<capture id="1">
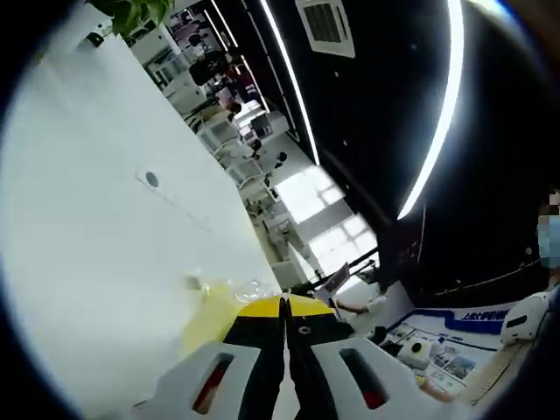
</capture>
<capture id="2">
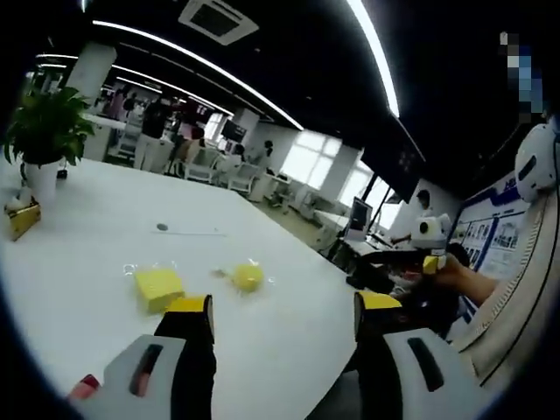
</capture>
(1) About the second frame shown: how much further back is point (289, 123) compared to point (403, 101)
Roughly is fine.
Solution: around 3.6 metres
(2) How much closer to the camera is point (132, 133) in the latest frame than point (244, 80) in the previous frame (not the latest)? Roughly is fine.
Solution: 0.7 metres
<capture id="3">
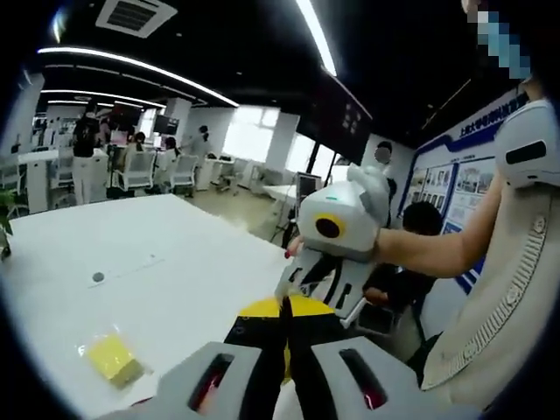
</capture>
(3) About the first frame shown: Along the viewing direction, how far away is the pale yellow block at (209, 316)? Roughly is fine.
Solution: around 0.3 metres
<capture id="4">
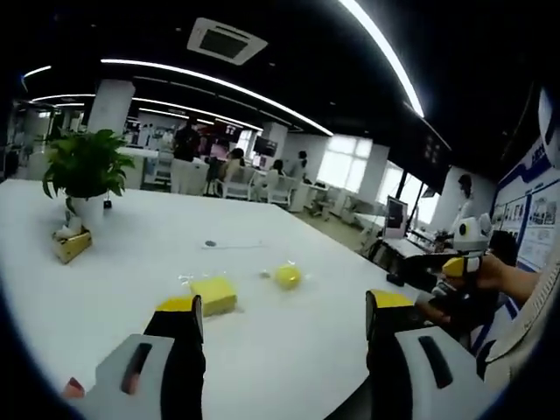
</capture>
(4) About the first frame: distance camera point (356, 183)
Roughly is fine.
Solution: around 4.2 metres
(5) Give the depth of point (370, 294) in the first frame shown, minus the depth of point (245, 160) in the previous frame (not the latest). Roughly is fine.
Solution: -1.0 metres
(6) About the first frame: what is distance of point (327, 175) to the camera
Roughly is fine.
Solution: around 5.8 metres
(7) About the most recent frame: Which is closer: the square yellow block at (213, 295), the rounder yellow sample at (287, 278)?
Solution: the square yellow block
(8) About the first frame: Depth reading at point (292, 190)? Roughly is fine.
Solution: around 5.8 metres
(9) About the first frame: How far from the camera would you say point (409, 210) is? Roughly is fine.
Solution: around 2.4 metres
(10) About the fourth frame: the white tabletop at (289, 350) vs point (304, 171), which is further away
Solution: point (304, 171)
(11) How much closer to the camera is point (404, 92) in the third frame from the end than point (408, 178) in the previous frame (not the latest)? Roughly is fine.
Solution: 2.0 metres
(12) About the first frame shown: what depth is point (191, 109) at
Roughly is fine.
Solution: around 2.4 metres
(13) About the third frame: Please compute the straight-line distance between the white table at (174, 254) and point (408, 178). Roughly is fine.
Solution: around 4.8 metres
